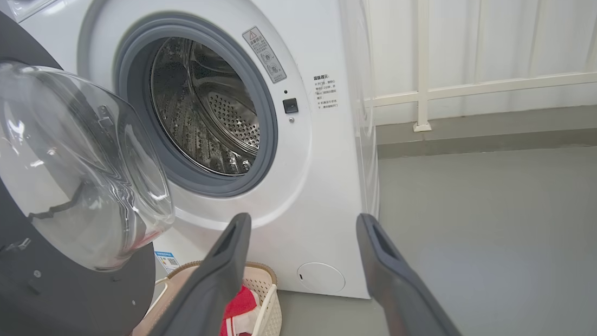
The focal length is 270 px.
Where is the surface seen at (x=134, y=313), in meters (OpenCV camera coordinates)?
(-0.212, 0.187, 0.323)

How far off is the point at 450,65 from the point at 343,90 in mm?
898

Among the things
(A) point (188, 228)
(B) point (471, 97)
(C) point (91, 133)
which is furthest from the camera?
(B) point (471, 97)

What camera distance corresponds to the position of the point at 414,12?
97.5 centimetres

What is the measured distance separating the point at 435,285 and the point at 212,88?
2.426 feet

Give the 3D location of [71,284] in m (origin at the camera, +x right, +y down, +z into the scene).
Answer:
(-0.216, 0.111, 0.236)

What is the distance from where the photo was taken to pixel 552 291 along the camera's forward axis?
1.683 feet

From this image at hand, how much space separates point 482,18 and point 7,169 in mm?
1250

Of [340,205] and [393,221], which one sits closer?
[340,205]

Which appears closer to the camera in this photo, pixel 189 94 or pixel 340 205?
pixel 340 205

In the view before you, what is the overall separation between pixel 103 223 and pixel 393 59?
3.620 ft

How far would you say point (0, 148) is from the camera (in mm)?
211

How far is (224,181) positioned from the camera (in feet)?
1.816

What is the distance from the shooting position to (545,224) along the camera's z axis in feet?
2.200

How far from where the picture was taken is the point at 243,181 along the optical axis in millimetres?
513

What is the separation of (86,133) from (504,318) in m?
0.743

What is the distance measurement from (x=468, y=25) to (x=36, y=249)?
4.118 feet

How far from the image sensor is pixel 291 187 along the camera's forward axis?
485 mm

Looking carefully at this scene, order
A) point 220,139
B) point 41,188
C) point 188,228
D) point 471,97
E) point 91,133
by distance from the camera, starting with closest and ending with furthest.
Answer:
point 41,188 → point 91,133 → point 188,228 → point 220,139 → point 471,97

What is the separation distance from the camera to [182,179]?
54.4 cm

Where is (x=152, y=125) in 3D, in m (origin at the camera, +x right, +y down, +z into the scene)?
(-0.305, -0.089, 0.542)

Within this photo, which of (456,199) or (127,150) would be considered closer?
(127,150)

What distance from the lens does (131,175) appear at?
332mm
